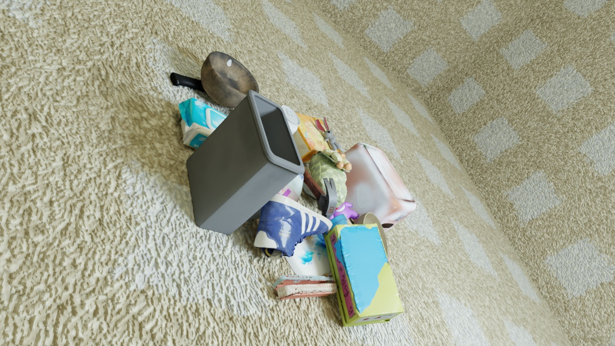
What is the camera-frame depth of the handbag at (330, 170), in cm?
121.5
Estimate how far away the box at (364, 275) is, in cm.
101.5
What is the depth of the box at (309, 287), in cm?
93.0
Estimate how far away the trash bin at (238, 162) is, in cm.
87.1
